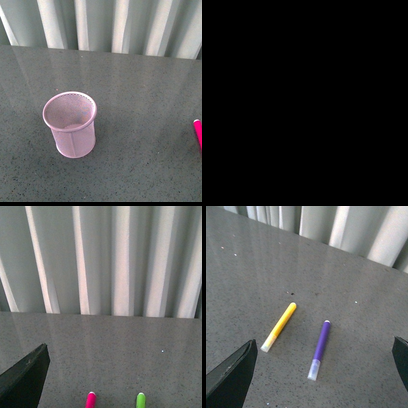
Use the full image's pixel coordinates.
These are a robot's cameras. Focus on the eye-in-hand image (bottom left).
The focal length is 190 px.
* **the green pen at (140, 407) depth value:** 34.5 centimetres
* **distance from camera to the spot at pixel (10, 346):** 53.3 centimetres
* **the spot at pixel (60, 321) depth (from camera):** 63.6 centimetres
